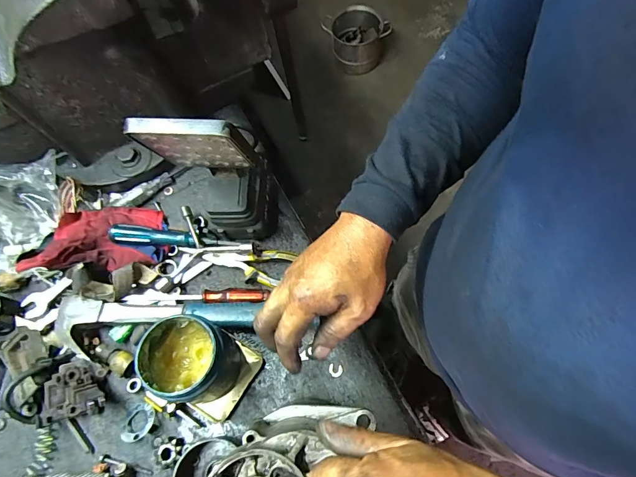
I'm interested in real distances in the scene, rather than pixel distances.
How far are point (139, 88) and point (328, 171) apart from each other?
1.099m

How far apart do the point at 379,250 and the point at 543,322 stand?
140mm

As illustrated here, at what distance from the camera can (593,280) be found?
7.35 inches

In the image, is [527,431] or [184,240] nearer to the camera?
[527,431]

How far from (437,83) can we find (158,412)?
0.491 metres

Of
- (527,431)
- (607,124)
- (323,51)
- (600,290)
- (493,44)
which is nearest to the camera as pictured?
(607,124)

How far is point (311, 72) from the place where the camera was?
1891 mm

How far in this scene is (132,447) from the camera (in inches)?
17.83

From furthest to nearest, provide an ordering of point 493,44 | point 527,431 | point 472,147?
point 472,147
point 493,44
point 527,431

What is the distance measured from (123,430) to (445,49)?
55.9cm

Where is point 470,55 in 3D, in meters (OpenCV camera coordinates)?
(0.136, -0.162, 0.331)

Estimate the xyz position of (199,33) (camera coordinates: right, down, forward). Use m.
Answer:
(-0.157, -0.273, 0.518)

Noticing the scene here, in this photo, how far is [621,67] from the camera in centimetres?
15.3

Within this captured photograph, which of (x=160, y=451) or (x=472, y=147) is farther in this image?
(x=160, y=451)

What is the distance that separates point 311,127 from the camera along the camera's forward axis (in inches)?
64.32

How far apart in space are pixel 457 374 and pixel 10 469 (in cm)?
53.9

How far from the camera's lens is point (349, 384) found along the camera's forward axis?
0.467 meters

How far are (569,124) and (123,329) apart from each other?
530 millimetres

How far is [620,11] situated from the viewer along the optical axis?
0.502ft

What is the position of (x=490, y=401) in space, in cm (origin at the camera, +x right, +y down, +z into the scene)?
(13.3, 12.6, 27.2)

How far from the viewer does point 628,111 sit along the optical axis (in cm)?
15.4

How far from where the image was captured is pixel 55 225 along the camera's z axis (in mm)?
573

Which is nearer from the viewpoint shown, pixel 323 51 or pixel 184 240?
pixel 184 240
